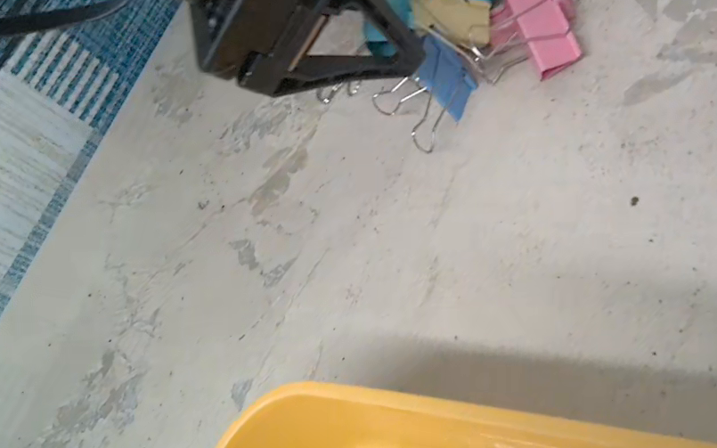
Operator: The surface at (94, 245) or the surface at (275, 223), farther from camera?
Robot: The surface at (94, 245)
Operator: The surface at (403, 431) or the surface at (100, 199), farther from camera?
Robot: The surface at (100, 199)
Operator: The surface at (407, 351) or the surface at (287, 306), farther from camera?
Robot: The surface at (287, 306)
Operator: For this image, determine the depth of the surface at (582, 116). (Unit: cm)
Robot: Around 30.7 centimetres
